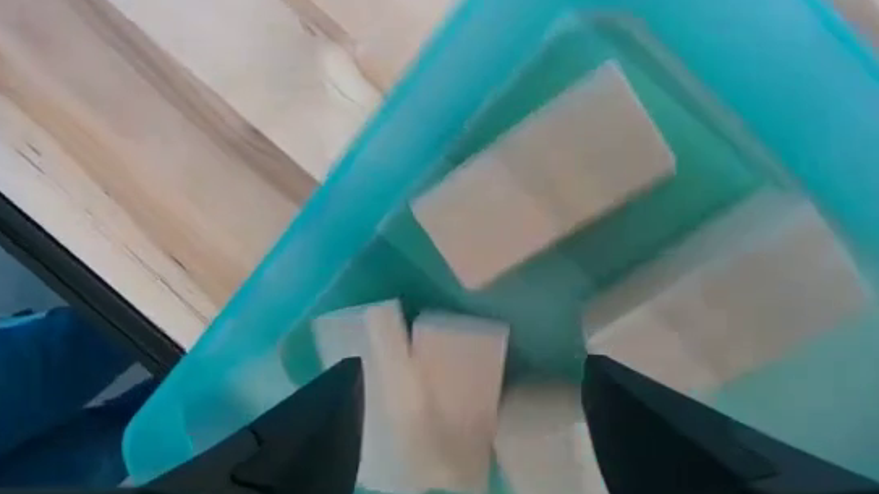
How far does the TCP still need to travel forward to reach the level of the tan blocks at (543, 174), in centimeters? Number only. 3.6
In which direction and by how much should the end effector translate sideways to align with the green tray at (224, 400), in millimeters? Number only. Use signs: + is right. -94
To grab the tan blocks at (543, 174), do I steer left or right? right
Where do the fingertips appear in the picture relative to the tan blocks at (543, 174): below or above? below
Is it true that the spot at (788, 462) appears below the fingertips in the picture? yes
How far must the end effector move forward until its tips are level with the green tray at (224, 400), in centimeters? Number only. 8.9
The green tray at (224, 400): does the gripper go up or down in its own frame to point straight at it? down
